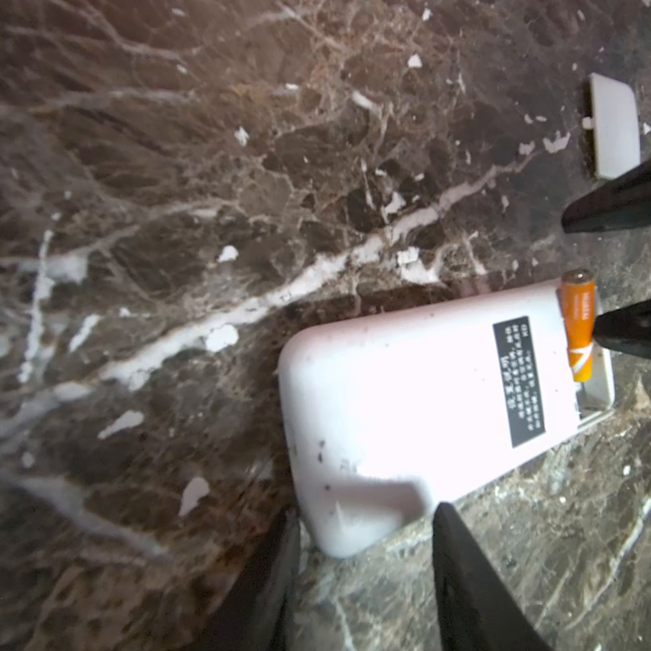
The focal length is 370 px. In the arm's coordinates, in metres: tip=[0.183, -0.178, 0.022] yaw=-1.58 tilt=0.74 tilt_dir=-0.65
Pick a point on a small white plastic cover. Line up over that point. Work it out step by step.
Small white plastic cover: at (614, 112)
Where the gripper would land: (359, 525)
Gap right in the picture: about 0.147 m
Gap up in the picture: about 0.152 m
Picture right, in the arm's axes = (cos(yaw), sin(yaw)) = (cos(-1.58), sin(-1.58)) = (-0.009, -1.000)
Picture up, in the arm's axes = (-sin(yaw), cos(yaw)) = (1.000, -0.009)
Move = gap right * picture right + gap up * picture up = 0.147 * (-0.009, -1.000) + 0.152 * (1.000, -0.009) = (0.151, -0.148) m
New position = tip + move = (0.183, -0.178) + (0.151, -0.148) = (0.334, -0.326) m
Length of the move = sqrt(0.151^2 + (-0.148)^2) = 0.211 m
Lined up before moving (within 0.02 m)? 0.211 >= 0.02, so no
